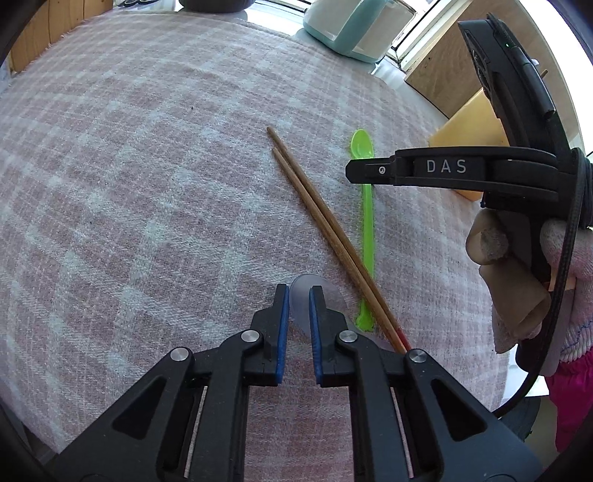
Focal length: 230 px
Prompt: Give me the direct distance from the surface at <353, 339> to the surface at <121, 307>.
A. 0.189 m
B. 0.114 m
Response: B

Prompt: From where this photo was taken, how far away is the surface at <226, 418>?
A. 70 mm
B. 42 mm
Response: B

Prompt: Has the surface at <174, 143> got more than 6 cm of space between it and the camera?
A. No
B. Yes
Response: B

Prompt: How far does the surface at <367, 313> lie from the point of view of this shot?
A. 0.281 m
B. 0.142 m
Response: B

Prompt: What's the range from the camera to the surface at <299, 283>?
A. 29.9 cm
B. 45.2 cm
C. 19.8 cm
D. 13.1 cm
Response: D

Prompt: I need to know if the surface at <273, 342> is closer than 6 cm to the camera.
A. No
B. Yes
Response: A

